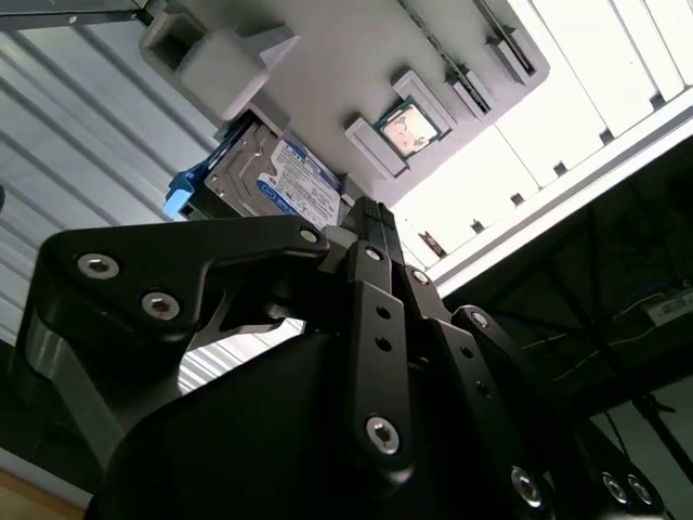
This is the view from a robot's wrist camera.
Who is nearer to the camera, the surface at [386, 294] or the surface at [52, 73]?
the surface at [386, 294]
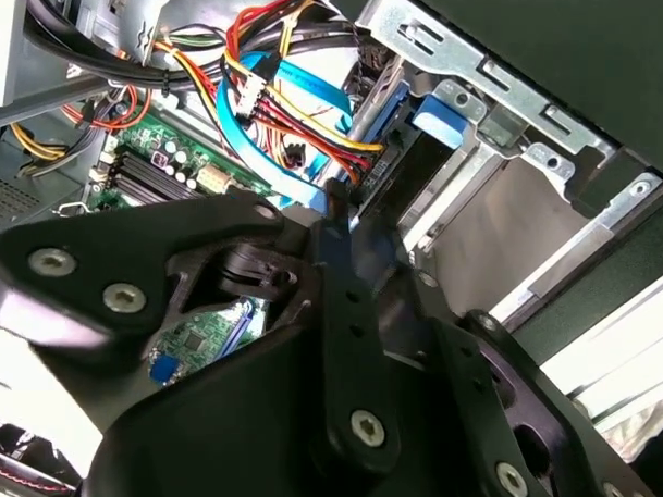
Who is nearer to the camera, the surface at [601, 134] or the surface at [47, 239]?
the surface at [47, 239]
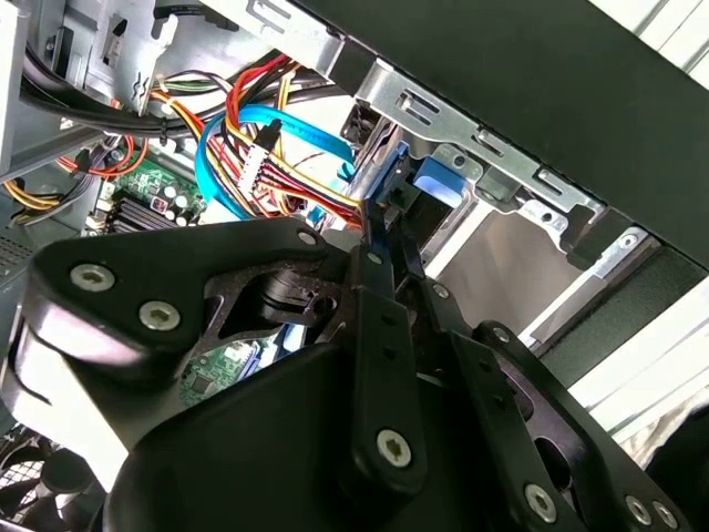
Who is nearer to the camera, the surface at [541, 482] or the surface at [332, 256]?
the surface at [541, 482]
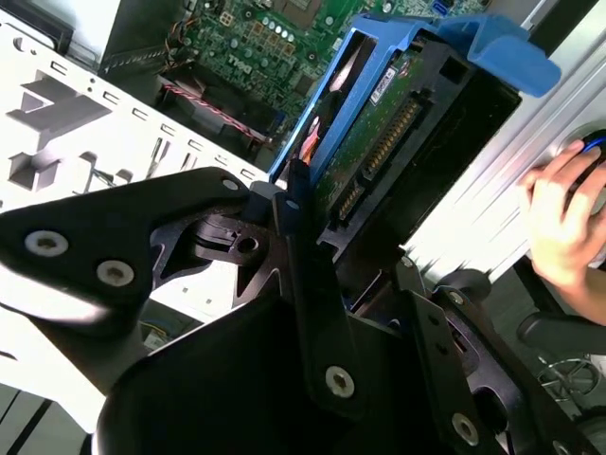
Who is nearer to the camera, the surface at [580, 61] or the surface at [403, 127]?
the surface at [403, 127]
